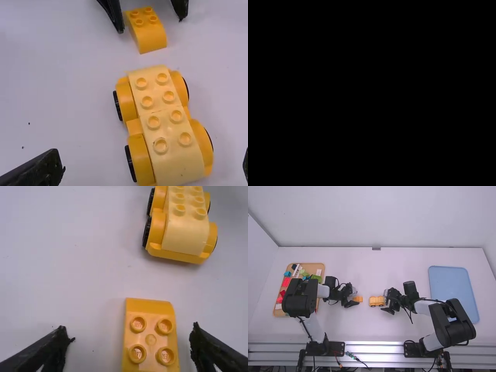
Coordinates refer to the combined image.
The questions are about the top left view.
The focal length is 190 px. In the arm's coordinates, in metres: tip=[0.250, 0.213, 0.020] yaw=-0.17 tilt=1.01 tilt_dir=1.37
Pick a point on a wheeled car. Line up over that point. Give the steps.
Wheeled car: pixel (163, 131)
Where the gripper would land: (151, 166)
Gap right in the picture ≈ 0.007 m
Gap up in the picture ≈ 0.022 m
Picture right, in the arm's axes = (cos(yaw), sin(yaw)) = (cos(-0.17), sin(-0.17)) = (0.986, -0.169)
Picture up, in the arm's axes = (-sin(yaw), cos(yaw)) = (0.169, 0.986)
Move = gap right × picture right + gap up × picture up = 0.007 × (0.986, -0.169) + 0.022 × (0.169, 0.986) = (0.011, 0.021) m
Target = tip + move = (0.250, 0.213) + (0.011, 0.021) = (0.261, 0.234) m
Distance to move = √(0.011² + 0.021²) = 0.024 m
Lined up before moving (within 0.02 m)? 0.024 ≥ 0.02, so no
